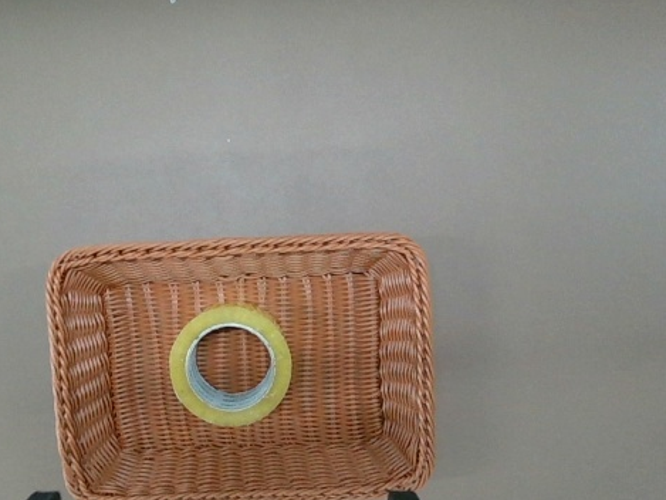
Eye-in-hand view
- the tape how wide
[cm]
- approx. 11.6 cm
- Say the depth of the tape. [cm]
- approx. 56.5 cm
